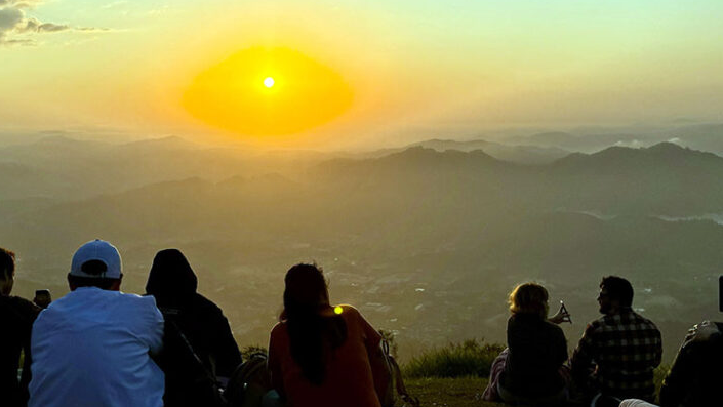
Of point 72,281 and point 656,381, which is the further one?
point 656,381

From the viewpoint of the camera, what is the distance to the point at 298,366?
17.3ft

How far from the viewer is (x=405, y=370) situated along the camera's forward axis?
1256 centimetres

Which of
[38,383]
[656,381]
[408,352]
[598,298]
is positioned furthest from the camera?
[408,352]

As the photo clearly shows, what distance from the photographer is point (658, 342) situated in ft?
27.4

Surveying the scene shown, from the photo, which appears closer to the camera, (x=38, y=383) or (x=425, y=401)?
(x=38, y=383)

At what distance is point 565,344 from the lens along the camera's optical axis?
890 cm

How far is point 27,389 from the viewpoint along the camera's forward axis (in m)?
5.53

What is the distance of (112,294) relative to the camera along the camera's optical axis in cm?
514

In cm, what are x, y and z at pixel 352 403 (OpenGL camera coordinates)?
(-6, -124, -524)

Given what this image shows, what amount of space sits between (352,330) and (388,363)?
62cm

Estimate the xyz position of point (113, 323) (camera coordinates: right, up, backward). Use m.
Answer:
(-1.50, -0.73, -5.02)

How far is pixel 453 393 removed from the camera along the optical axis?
389 inches

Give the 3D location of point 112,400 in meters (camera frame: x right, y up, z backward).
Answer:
(-1.48, -1.17, -4.92)

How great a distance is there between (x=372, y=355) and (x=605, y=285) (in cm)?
361

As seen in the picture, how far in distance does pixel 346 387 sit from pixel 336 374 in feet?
0.33

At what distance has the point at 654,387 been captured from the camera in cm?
955

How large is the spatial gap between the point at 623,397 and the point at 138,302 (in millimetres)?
5233

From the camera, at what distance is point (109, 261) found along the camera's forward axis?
208 inches

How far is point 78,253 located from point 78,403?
939 millimetres

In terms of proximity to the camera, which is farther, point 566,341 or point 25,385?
point 566,341

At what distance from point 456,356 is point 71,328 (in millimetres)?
8409

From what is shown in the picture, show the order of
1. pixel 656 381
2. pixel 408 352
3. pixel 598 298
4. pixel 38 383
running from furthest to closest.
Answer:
pixel 408 352
pixel 656 381
pixel 598 298
pixel 38 383
